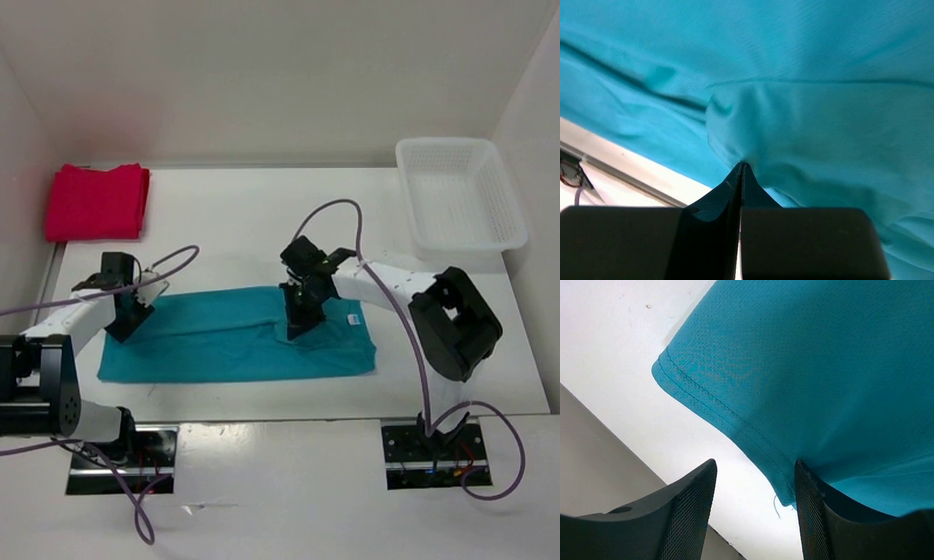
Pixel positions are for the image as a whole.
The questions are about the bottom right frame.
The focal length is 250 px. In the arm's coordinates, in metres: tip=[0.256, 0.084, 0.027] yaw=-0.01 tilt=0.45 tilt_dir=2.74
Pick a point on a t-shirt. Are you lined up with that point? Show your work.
T-shirt: pixel (846, 363)
Where the gripper would land: (756, 458)
Gap right in the picture: about 0.038 m
Gap up in the picture: about 0.064 m
Picture right, in the arm's axes = (cos(yaw), sin(yaw)) = (cos(-0.01), sin(-0.01)) = (1.000, -0.010)
Picture up, in the arm's axes = (-sin(yaw), cos(yaw)) = (0.010, 1.000)
Move = gap right * picture right + gap up * picture up = 0.038 * (1.000, -0.010) + 0.064 * (0.010, 1.000) = (0.039, 0.064) m
Target = tip + move = (0.256, 0.084) + (0.039, 0.064) = (0.295, 0.148) m
Distance to move = sqrt(0.039^2 + 0.064^2) = 0.075 m
Lined up (within 0.02 m)? 0.075 >= 0.02, so no
